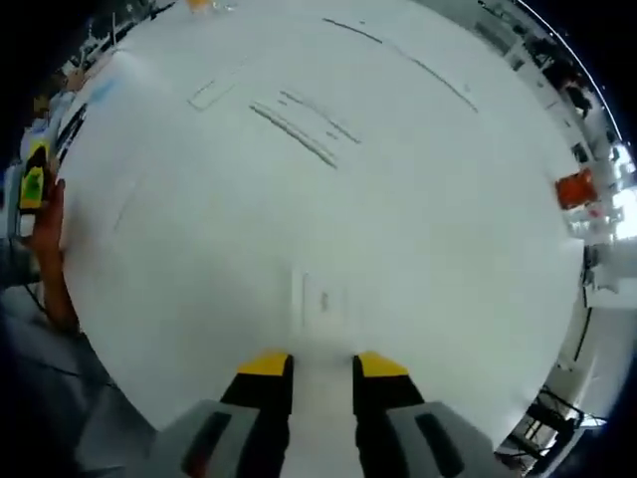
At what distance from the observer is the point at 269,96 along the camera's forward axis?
0.151 m

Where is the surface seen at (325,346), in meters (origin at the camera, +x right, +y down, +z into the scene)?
(0.004, 0.068, 0.140)

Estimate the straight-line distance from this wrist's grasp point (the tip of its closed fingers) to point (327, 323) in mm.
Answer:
16

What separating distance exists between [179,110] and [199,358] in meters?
0.241

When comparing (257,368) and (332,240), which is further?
(332,240)

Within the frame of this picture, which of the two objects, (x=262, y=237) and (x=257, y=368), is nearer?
(x=257, y=368)

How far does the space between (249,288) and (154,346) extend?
4.50 inches

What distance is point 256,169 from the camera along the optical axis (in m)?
0.144

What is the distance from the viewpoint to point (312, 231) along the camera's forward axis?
0.145 metres

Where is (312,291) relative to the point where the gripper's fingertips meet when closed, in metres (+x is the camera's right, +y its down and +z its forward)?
(-0.017, -0.028, 0.014)

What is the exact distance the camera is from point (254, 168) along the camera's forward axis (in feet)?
0.474

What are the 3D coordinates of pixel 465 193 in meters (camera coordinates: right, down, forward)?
(0.137, -0.055, 0.159)

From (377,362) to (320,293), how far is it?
2.50 inches

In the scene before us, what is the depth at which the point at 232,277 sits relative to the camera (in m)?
0.139

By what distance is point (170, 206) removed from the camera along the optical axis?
0.453 ft

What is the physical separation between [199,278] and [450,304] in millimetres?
202

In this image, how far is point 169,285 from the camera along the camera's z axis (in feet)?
0.441

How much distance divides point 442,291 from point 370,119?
6.31 inches

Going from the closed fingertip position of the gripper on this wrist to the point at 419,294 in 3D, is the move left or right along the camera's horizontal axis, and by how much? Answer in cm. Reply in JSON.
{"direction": "right", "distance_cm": 6.5}

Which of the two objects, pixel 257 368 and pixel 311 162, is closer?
pixel 257 368

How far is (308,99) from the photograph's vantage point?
153 millimetres

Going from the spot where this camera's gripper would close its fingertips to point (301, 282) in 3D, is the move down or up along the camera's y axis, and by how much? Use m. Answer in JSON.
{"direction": "up", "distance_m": 0.034}

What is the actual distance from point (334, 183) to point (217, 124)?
120 millimetres

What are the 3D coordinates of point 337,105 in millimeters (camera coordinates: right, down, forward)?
(15, -132, 154)

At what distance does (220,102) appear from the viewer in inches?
5.81
